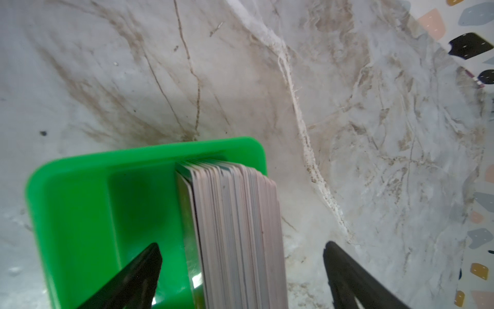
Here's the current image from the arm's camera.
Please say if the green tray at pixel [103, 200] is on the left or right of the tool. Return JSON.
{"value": "left"}

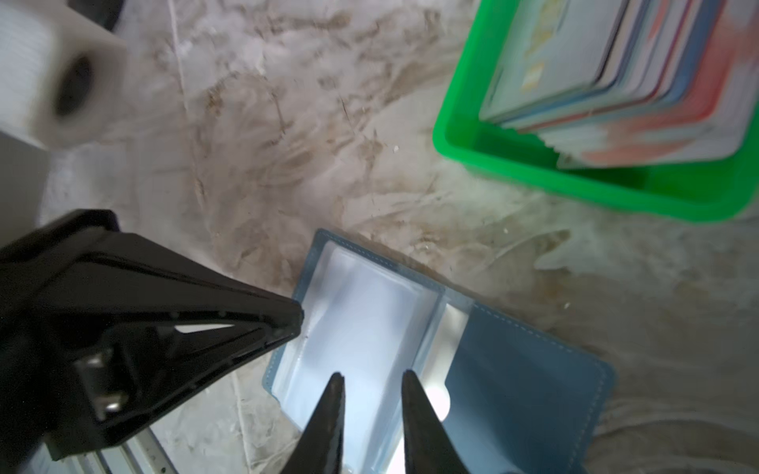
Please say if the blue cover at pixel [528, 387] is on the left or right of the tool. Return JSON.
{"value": "right"}

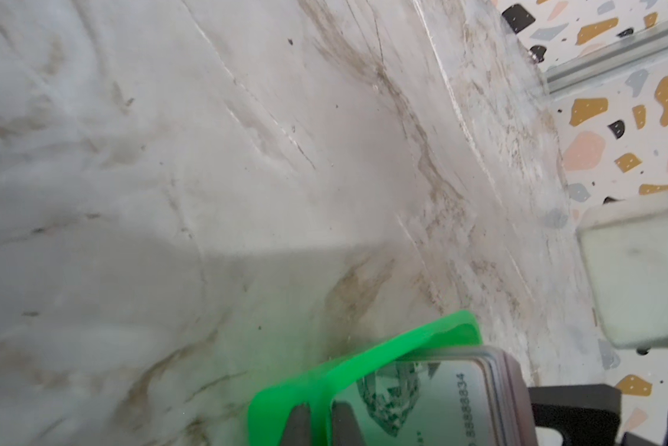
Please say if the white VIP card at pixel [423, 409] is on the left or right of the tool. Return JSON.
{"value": "right"}

